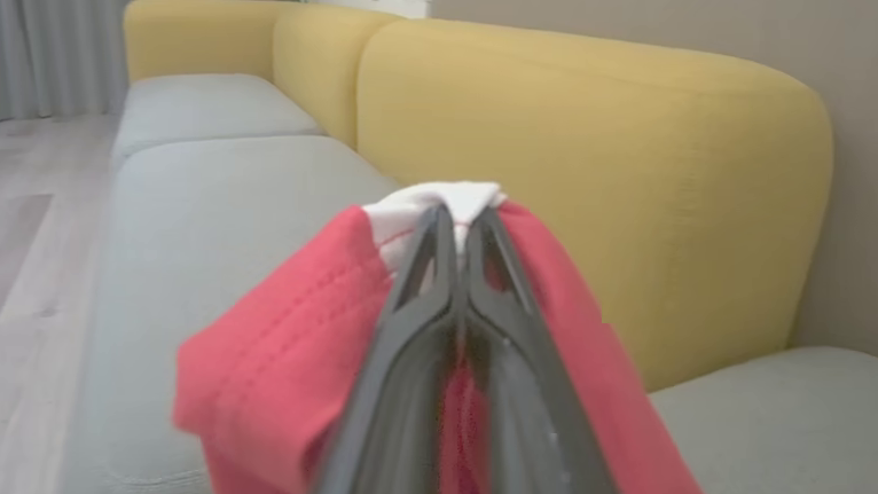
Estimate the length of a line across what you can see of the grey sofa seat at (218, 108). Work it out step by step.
True size ≈ 56.1 cm
Opposite edges: (121, 124), (287, 97)
Apparent size = √((287 − 121)² + (124 − 97)²) = 168 px
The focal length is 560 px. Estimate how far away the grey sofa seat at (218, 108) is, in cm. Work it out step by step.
Distance from the camera = focal length × true size ÷ apparent size = 560 × 56.1 ÷ 168 = 187.0 cm
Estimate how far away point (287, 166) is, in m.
1.229
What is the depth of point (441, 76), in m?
1.099
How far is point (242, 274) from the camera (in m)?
0.745
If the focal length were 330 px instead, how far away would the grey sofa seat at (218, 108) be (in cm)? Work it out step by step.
Distance from the camera = focal length × true size ÷ apparent size = 330 × 56.1 ÷ 168 = 110.2 cm
